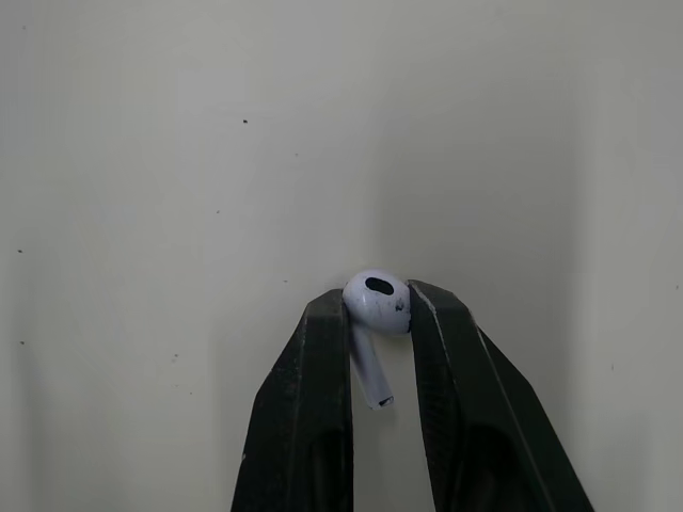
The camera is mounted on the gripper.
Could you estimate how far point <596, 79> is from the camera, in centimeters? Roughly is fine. It's 9 centimeters away.
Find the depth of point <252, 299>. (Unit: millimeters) About 100 millimeters.
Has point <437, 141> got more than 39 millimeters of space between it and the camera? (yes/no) yes
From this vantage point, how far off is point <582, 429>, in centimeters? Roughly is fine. Close to 10 centimeters.
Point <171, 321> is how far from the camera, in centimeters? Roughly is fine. Depth: 10 centimeters.
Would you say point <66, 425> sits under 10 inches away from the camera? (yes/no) yes
